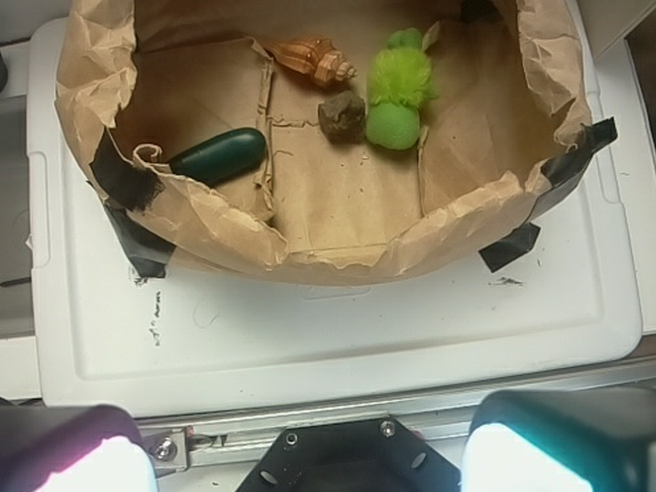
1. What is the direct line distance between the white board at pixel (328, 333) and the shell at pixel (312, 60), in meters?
Somewhere around 0.181 m.
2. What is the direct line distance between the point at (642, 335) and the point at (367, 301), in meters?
Somewhere around 0.197 m.
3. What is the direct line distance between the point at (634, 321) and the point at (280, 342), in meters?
Somewhere around 0.248 m.
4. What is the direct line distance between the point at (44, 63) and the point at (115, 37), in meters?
Somewhere around 0.169 m.
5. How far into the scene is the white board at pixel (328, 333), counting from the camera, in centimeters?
Close to 29.0 cm.
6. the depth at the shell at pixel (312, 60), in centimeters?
It's roughly 29.2 cm from the lens.
